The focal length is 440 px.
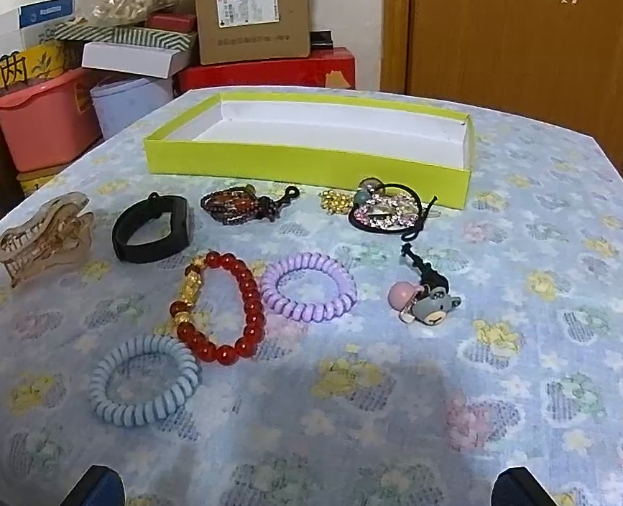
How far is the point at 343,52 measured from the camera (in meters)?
0.997

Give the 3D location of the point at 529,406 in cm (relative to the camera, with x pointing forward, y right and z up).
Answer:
(17.6, 10.1, -6.6)

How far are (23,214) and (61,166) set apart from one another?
661 mm

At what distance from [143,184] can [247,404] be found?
25.5 centimetres

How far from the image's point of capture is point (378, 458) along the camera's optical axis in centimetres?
15.9

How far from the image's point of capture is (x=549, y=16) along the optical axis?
941 millimetres

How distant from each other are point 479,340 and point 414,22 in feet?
3.336

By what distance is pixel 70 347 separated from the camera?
21.1cm

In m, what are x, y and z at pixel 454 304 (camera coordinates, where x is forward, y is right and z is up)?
(0.229, 0.077, -0.026)

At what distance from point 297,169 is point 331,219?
0.063 meters

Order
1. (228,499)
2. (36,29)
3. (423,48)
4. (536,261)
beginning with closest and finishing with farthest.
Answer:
(228,499), (536,261), (36,29), (423,48)

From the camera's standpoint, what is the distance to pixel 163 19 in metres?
0.818

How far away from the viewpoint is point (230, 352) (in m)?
0.200

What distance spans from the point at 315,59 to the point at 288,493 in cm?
94.5

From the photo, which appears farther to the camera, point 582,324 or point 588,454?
point 582,324

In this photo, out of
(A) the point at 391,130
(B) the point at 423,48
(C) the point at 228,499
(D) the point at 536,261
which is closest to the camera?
(C) the point at 228,499

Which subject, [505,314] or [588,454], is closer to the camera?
[588,454]

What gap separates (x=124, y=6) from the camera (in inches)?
30.07

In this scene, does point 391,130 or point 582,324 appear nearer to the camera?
point 582,324

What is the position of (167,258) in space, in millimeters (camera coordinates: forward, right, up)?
(273, -92, -1)

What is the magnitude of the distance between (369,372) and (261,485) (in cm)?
7.3

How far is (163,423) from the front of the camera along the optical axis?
17.2 cm

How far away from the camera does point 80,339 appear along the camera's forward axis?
21.6 centimetres
